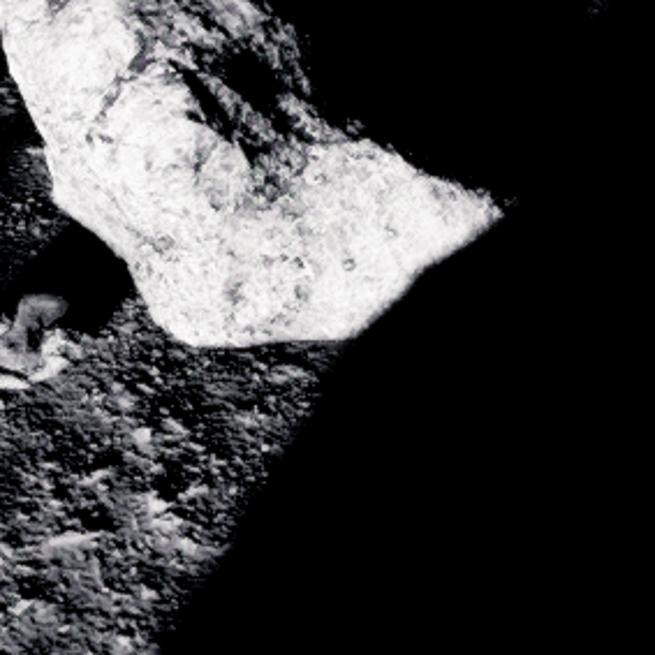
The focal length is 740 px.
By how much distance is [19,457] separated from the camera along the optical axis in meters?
3.22

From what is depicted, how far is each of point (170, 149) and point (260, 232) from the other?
531mm

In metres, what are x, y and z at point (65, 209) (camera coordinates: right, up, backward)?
(-1.32, 0.63, -3.86)

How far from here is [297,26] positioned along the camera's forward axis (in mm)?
3087

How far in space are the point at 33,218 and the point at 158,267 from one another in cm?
98

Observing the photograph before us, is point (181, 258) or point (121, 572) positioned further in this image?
point (181, 258)

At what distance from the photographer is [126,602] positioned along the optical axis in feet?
9.53

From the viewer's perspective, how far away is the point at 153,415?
3268mm

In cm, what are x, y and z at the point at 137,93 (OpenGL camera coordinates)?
(-68, 87, -269)

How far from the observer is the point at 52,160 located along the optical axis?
3663 mm

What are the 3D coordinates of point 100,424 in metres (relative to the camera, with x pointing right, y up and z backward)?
(-0.93, -0.38, -3.26)

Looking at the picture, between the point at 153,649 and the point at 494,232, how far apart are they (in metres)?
2.11

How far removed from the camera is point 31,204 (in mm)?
3916

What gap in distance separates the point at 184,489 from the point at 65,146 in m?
1.47

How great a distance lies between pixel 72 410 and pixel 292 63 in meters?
1.74

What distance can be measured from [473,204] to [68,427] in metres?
1.97

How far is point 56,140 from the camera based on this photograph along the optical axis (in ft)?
10.1

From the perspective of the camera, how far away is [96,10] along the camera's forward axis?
265cm

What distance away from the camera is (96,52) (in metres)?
2.67
